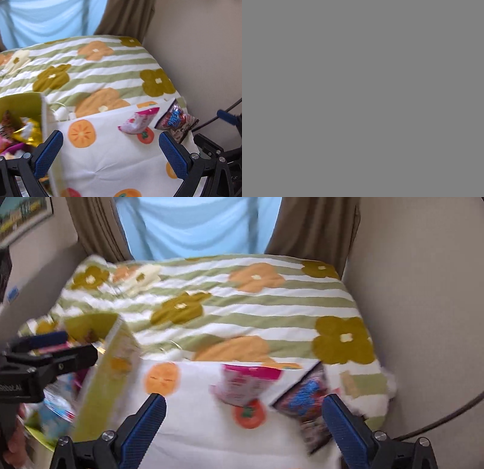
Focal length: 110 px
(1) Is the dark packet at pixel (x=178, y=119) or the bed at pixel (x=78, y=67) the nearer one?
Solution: Closer: the dark packet
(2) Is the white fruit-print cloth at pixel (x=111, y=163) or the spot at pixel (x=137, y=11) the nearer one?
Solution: Closer: the white fruit-print cloth at pixel (x=111, y=163)
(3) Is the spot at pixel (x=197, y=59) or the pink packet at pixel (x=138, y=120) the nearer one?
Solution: Closer: the pink packet at pixel (x=138, y=120)
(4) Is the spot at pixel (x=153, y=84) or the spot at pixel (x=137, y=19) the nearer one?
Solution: Closer: the spot at pixel (x=153, y=84)
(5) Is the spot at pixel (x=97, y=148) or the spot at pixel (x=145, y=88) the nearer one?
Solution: Closer: the spot at pixel (x=97, y=148)
